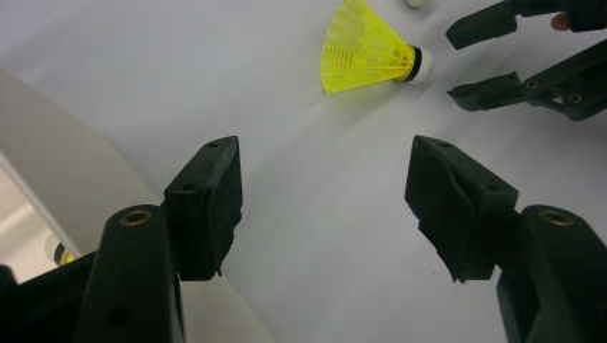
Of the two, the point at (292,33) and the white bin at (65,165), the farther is the point at (292,33).
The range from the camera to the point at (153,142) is 0.224 m.
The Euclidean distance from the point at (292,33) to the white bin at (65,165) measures 0.199 m.
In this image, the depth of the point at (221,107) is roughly 0.234 m.
